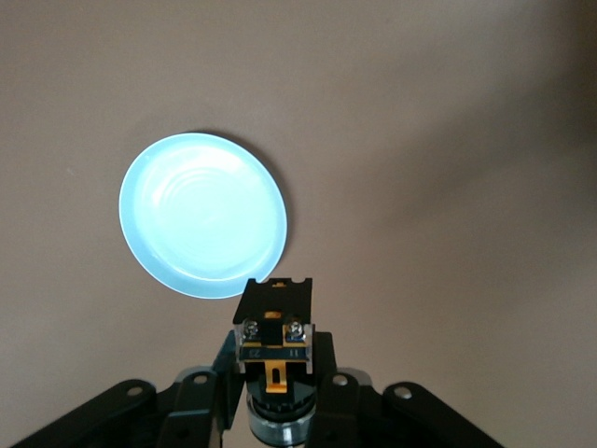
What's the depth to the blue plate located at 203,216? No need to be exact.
0.39 metres or so.
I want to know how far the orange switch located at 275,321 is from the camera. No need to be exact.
About 0.12 metres from the camera.
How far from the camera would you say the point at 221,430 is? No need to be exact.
It's roughly 0.12 metres from the lens.
